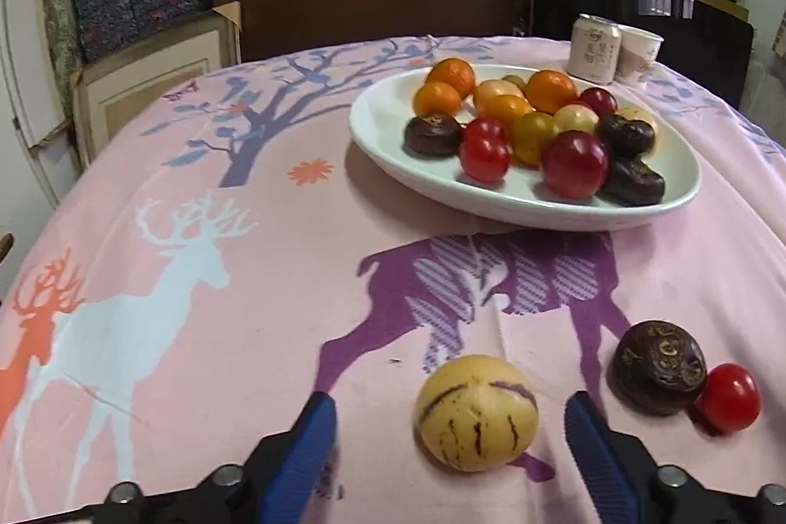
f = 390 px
> camera-relative depth of the red cherry tomato located at (728, 401) versus the white plate located at (379, 114): closer or farther?
Closer.
> Does moving the yellow fruit located at (474, 415) to where the white plate located at (379, 114) is mean moving it farther from the camera or closer to the camera?
Farther.
> If someone dragged the white plate located at (379, 114) to the dark brown wrinkled fruit located at (658, 367), would that drag bring the object closer to the camera or farther from it?
Closer.
> In terms of the image's left and right, which way does the red cherry tomato located at (728, 401) go to reach the yellow fruit located at (474, 415)?
Left.
> Is the yellow fruit located at (474, 415) too wide to fit between gripper fingers opened all the way to 0.02 m? (yes/no)
Yes.
> To reach the white plate located at (379, 114), does the dark brown wrinkled fruit located at (658, 367) need to go left or right, judging by the image?
Left.
> To reach the white plate located at (379, 114), which vertical direction in the picture must the red cherry tomato located at (728, 401) travel?
Up.
